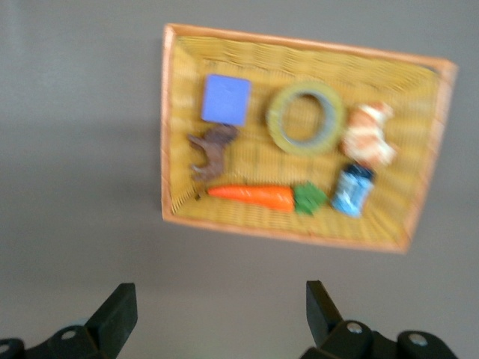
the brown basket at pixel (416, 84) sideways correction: right by 10.6 inches
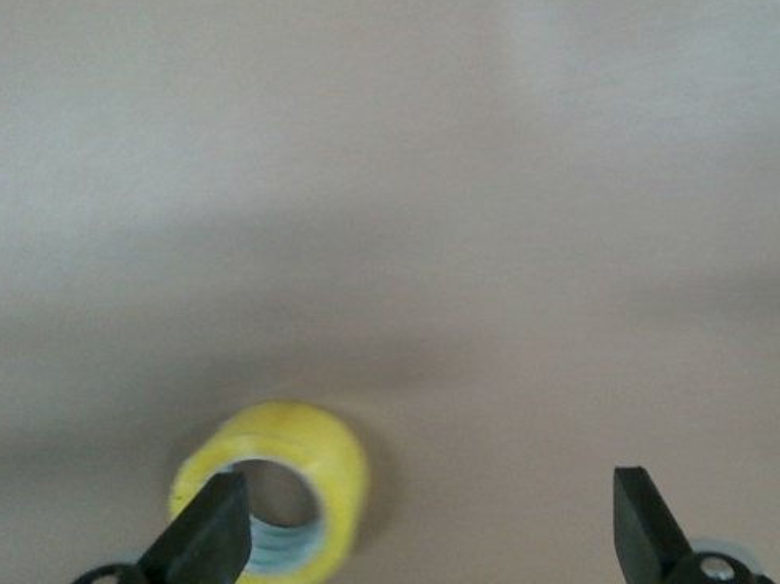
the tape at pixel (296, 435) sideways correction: left by 3.7 inches
